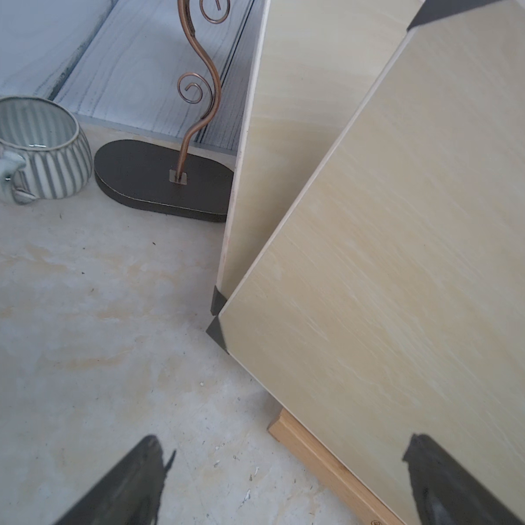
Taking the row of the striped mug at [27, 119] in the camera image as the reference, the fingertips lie below it.
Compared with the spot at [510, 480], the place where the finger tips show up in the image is higher.
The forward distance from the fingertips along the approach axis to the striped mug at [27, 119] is 12 inches.
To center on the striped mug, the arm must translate left.
